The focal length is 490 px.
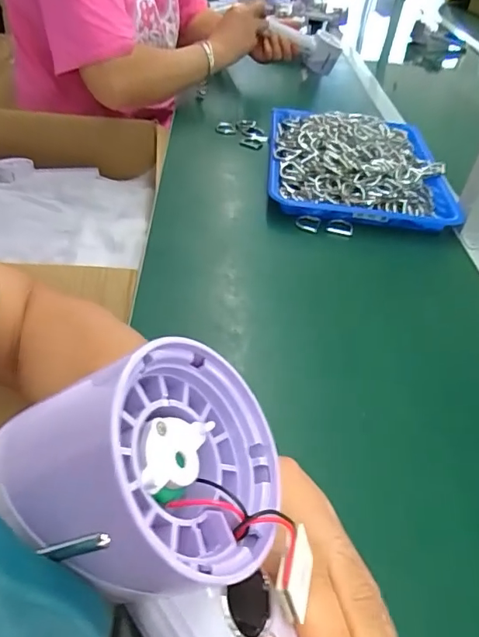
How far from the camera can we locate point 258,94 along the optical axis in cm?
119.8

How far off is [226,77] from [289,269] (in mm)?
677

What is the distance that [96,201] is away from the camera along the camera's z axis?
85.6 centimetres

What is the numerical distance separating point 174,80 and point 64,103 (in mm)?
257

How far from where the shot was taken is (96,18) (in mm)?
773

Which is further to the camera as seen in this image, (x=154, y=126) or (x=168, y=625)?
(x=154, y=126)

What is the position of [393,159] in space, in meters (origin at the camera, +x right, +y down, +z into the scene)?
(0.221, -0.229, 0.716)

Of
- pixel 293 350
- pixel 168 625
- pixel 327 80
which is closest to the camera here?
pixel 168 625

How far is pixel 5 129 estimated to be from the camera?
2.895 ft

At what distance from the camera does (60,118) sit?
0.868 metres

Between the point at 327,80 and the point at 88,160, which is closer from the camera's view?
the point at 88,160

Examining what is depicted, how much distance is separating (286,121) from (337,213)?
313 millimetres

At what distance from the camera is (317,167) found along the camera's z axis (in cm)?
68.1

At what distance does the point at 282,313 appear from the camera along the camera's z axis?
1.823ft

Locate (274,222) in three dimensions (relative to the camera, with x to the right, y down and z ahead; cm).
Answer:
(4.5, -12.3, 63.7)

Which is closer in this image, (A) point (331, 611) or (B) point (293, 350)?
(A) point (331, 611)

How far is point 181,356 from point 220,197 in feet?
1.905

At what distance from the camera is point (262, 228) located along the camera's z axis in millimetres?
624

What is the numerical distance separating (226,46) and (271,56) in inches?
3.81

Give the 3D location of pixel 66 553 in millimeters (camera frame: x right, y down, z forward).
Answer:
(-39, 53, 108)

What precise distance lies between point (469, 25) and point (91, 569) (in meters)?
2.576

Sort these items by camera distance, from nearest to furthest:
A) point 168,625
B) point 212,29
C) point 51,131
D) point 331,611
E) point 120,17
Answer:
1. point 168,625
2. point 331,611
3. point 120,17
4. point 51,131
5. point 212,29

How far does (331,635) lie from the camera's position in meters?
0.142
